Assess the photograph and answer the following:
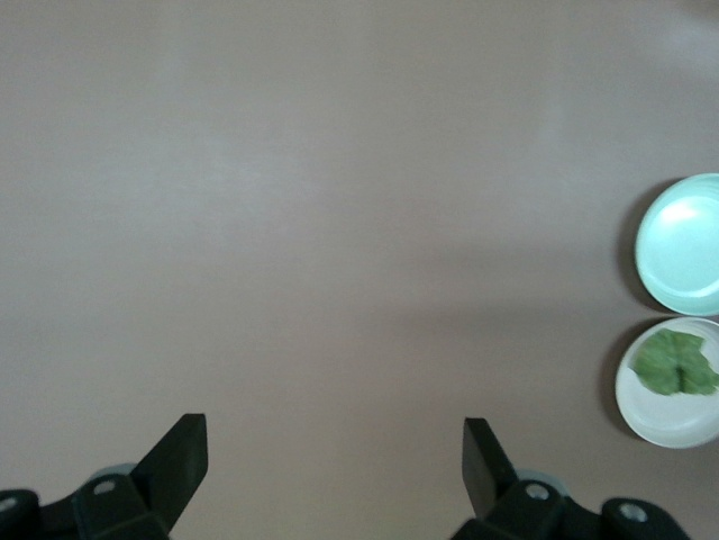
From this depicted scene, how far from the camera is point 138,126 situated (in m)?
0.58

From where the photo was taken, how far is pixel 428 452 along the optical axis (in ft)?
2.16

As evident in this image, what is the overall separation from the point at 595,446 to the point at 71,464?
0.80m

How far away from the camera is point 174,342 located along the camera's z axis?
2.048ft

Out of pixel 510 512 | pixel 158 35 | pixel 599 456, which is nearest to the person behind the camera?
pixel 510 512

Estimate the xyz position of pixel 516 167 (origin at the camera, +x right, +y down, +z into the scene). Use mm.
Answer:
(215, -151, 608)

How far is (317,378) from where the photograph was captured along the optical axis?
0.64 meters

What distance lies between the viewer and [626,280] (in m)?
0.63

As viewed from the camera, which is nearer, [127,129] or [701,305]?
[127,129]

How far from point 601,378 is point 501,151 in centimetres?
37.1

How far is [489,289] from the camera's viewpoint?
629mm

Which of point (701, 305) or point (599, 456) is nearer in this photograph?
point (701, 305)

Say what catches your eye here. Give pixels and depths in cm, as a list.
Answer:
- beige plate (664, 425): 65.4 cm
- lettuce (674, 365): 63.4 cm

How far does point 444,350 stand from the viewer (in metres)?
0.64

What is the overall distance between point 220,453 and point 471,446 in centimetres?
60.6

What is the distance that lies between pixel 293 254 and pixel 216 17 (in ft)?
1.08

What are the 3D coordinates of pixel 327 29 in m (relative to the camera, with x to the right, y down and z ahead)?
(-0.047, -0.326, 0.577)

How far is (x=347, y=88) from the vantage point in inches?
23.11
